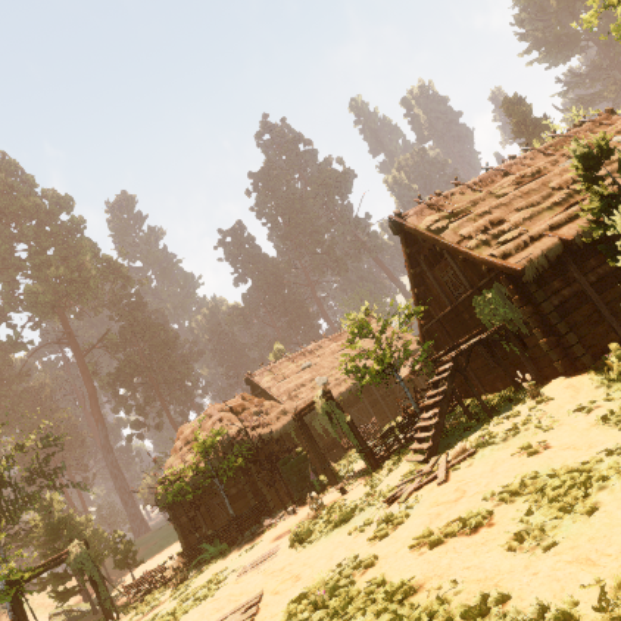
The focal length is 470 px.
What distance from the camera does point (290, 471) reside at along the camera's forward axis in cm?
2144

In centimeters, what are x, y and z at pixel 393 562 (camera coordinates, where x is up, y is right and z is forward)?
(-443, 149, 843)

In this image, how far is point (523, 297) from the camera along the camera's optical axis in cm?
1380

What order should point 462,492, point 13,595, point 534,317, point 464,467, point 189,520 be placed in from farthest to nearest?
1. point 189,520
2. point 13,595
3. point 534,317
4. point 464,467
5. point 462,492

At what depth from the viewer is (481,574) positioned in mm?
6664

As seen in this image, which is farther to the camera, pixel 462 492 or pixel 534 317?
pixel 534 317

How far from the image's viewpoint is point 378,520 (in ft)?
36.6

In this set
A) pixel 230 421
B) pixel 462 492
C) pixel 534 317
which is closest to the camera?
pixel 462 492

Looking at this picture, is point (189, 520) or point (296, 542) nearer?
point (296, 542)

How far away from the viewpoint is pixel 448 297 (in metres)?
18.9

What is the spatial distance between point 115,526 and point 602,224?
74335 mm

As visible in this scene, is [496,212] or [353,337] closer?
[496,212]

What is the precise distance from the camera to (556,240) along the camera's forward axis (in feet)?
46.0

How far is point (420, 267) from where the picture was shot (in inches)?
765

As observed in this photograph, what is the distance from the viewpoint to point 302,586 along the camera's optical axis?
33.7 ft

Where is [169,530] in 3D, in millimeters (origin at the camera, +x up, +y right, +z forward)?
(-22615, -14309, 50718)

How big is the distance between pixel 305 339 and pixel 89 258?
32.6 meters

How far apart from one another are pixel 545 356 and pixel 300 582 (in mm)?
9605

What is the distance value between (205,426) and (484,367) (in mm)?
15529

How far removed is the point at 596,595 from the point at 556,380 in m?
9.76

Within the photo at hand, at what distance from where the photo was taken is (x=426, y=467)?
12601mm

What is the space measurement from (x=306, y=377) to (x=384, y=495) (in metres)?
20.3

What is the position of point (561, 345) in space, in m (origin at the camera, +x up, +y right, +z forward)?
(-1.01, 7.41, 13.48)
